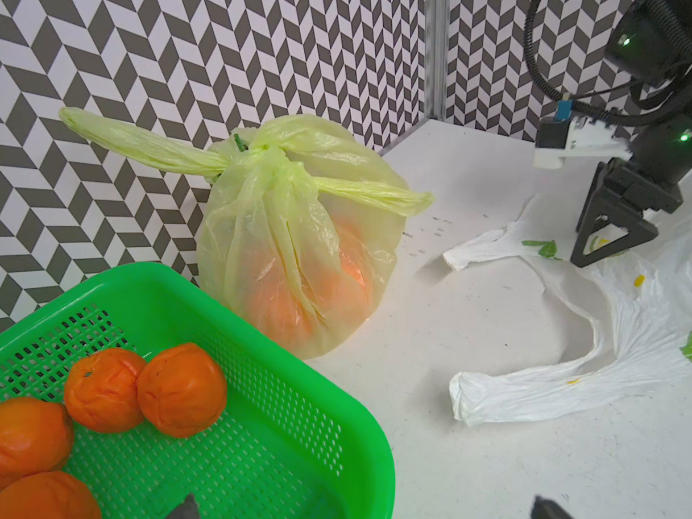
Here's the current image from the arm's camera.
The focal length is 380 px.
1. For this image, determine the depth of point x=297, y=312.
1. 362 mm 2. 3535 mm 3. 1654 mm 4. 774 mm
1. 362 mm
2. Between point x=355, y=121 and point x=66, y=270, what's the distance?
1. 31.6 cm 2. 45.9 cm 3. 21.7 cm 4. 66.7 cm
2. 45.9 cm
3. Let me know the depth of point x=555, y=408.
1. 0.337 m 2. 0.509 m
1. 0.337 m
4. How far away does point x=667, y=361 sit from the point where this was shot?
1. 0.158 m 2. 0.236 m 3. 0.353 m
3. 0.353 m
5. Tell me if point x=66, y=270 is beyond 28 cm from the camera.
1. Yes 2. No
1. Yes
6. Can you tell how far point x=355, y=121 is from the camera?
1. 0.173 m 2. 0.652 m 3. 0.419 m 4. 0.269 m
2. 0.652 m
